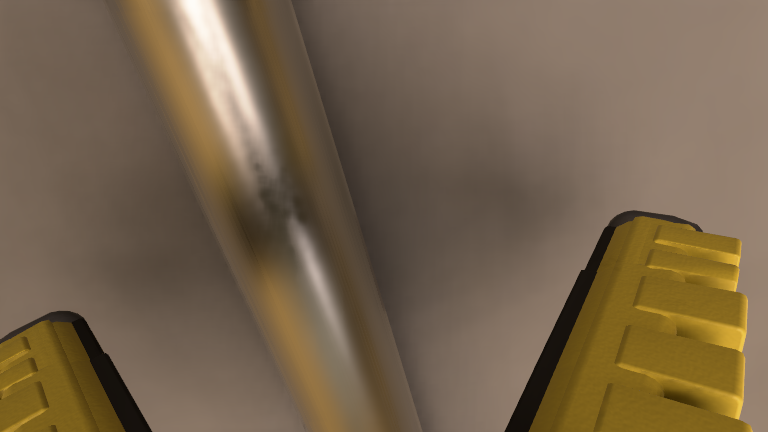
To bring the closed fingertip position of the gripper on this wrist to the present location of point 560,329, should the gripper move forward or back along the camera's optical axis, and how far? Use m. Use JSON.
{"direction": "back", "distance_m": 0.035}

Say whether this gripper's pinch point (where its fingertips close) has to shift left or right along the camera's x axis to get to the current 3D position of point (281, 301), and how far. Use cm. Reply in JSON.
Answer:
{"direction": "left", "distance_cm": 1.8}

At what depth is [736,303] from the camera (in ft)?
0.249

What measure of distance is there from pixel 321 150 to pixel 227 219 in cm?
2.6

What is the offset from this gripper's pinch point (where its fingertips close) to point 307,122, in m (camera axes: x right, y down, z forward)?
(-0.010, -0.043, -0.008)

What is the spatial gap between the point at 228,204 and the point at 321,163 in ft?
0.073

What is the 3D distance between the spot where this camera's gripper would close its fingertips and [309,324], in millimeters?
14

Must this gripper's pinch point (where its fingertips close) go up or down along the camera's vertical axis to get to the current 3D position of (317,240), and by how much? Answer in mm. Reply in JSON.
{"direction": "up", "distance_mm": 17}

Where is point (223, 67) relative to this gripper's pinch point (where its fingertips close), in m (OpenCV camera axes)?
(-0.023, -0.051, -0.022)

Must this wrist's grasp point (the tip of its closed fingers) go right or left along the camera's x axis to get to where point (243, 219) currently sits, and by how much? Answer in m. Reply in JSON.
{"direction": "left", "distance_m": 0.024}

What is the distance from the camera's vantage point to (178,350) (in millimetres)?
168

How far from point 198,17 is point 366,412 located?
10.8cm

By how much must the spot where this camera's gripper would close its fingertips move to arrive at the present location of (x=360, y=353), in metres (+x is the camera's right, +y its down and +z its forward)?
(0.001, 0.014, 0.017)

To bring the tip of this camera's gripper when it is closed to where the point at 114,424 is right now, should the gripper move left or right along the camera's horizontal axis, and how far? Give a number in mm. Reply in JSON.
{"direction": "left", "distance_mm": 35}

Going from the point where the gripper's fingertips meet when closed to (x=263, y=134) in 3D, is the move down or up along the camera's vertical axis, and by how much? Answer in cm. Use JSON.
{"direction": "up", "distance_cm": 4.0}

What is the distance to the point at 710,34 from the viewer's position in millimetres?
132

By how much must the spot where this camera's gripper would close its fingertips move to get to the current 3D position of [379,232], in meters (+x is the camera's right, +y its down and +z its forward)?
(0.005, -0.018, 0.037)

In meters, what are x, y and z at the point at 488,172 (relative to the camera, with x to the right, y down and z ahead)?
(0.031, -0.013, 0.146)

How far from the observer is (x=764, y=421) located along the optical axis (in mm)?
206

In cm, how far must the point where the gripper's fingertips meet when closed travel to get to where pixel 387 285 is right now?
4.7
